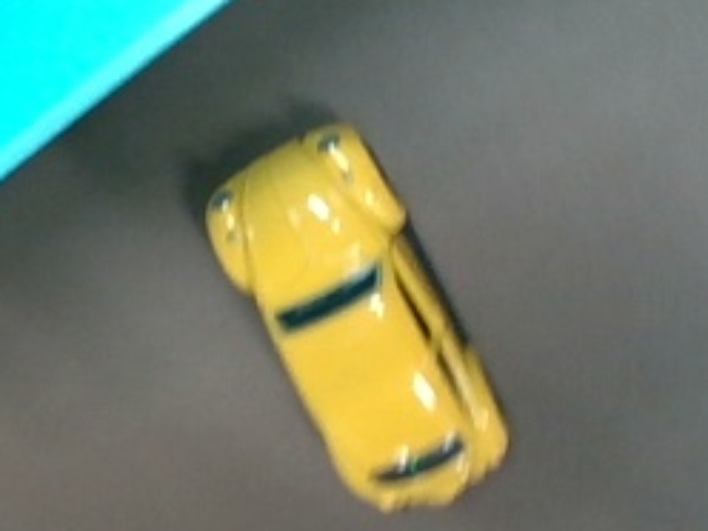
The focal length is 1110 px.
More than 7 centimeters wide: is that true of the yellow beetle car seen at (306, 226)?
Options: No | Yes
No
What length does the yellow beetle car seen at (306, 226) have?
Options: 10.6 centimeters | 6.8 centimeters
10.6 centimeters
